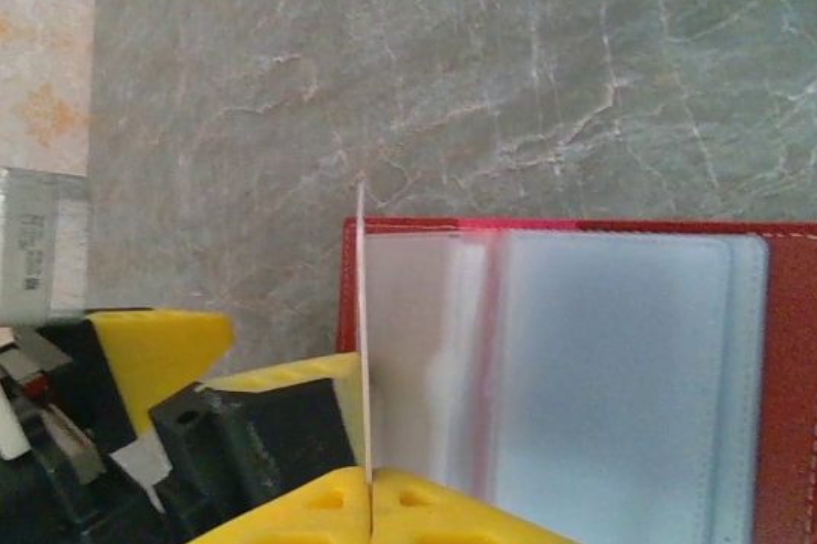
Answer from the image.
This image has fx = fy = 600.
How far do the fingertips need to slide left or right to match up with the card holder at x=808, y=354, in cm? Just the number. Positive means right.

+8.0

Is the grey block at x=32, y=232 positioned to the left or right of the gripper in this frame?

left

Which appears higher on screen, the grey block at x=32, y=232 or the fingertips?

the grey block at x=32, y=232

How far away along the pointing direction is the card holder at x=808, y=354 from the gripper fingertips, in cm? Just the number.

2.3

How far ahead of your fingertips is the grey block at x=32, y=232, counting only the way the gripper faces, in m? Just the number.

0.081

